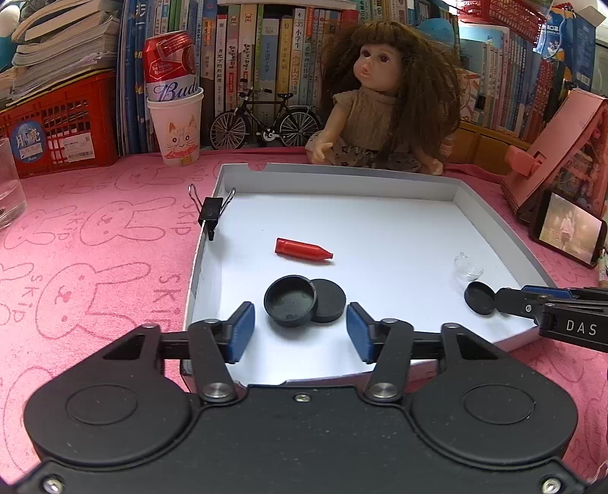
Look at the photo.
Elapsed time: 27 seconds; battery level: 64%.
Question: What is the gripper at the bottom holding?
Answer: Nothing

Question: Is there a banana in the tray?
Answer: No, there is no banana in the tray.

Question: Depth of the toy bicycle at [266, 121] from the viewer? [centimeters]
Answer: 41.1 cm

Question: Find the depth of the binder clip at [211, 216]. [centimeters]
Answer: 20.6 cm

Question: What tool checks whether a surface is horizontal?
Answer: A spirit level

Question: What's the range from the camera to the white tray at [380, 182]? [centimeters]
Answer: 31.8 cm

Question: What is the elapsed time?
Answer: 27 seconds

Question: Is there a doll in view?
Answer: Yes, a long-haired doll sits behind the tray.

